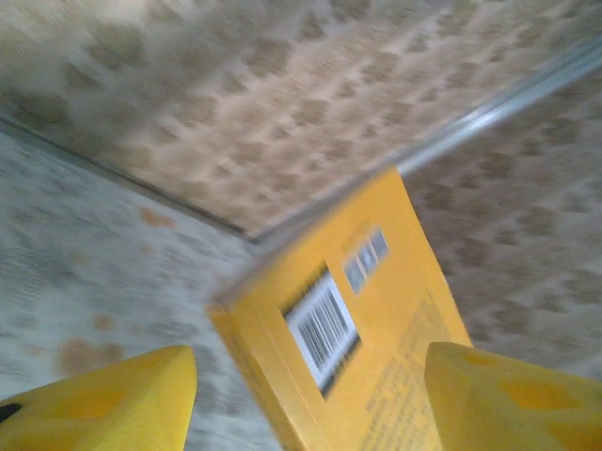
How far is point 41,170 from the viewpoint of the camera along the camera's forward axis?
17.53 inches

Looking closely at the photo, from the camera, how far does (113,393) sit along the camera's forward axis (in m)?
0.071

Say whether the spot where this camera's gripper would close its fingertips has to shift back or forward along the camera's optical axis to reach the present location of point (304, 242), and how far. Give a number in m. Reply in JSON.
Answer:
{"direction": "forward", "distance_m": 0.048}

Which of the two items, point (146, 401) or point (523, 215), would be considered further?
point (523, 215)

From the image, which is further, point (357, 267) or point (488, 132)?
point (488, 132)

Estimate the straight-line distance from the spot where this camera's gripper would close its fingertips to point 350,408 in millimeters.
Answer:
63

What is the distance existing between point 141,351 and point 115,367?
417mm

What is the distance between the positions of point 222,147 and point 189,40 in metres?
0.206

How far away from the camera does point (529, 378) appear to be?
7.1cm

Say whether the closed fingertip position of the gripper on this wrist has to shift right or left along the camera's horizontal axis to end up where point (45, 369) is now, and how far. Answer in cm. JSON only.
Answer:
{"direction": "left", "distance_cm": 24.3}

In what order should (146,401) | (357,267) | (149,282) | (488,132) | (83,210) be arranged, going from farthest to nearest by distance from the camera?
(488,132), (149,282), (83,210), (357,267), (146,401)

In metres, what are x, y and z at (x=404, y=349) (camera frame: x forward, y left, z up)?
(0.178, -0.049, -0.061)

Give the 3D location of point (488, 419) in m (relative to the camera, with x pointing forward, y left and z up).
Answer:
(0.064, -0.032, -0.034)

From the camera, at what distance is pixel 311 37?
509 millimetres

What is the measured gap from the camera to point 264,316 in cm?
12.0

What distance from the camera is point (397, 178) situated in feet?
0.669

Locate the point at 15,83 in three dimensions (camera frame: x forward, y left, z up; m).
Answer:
(0.422, 0.336, 0.167)

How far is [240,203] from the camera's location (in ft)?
2.632

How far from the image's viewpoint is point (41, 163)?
1.476 feet

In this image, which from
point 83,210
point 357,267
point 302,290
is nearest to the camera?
point 302,290

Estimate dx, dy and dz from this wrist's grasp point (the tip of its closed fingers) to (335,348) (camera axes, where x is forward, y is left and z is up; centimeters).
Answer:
(4.9, -1.0, -1.3)

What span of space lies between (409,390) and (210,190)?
619 mm

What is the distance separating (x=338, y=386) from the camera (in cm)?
14.0

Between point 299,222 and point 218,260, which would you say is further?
point 299,222

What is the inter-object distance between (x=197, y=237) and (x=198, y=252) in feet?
0.114

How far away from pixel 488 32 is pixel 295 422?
0.709m
